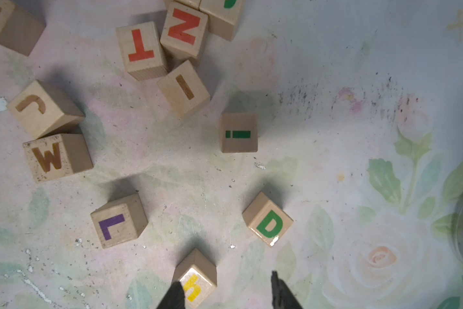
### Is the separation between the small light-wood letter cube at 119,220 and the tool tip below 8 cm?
Nope.

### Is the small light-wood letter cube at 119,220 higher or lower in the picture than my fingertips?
Higher.

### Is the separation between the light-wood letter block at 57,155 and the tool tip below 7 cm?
Nope.

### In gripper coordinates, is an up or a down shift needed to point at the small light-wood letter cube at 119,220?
Down.

